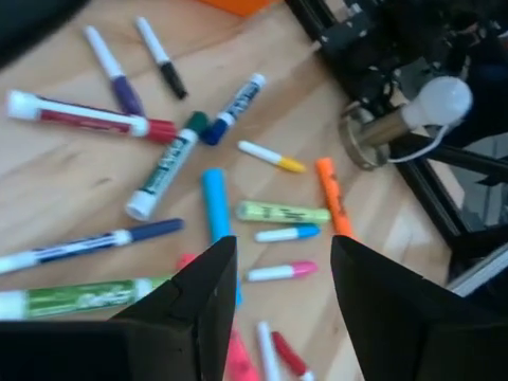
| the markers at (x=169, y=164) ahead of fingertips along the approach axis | 17.6 cm |
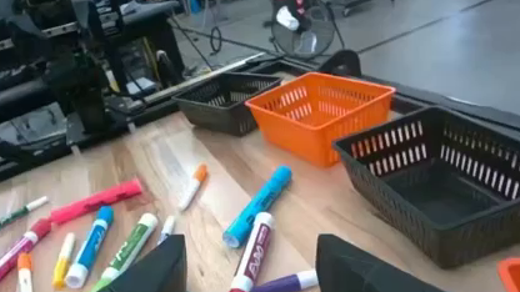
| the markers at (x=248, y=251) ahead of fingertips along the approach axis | 20.0 cm |
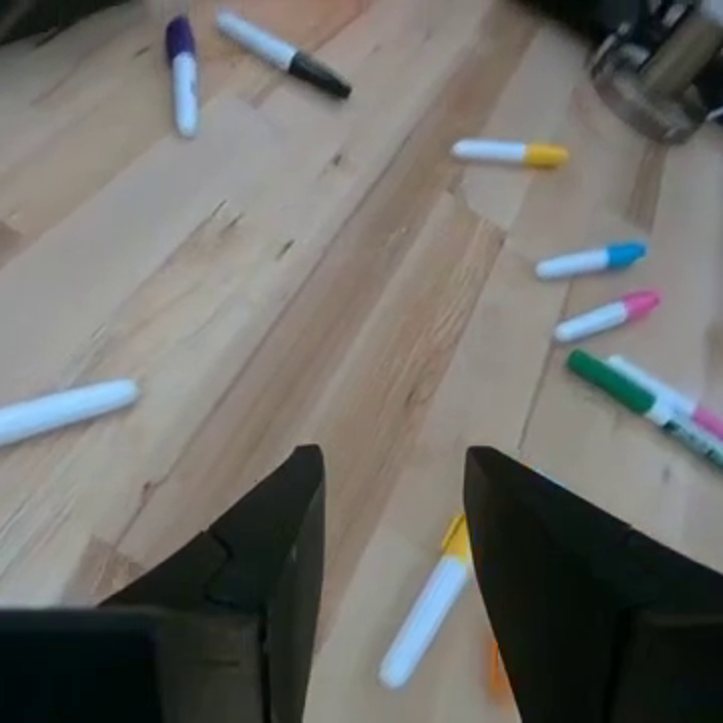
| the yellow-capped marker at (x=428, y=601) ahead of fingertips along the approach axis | 9.4 cm |
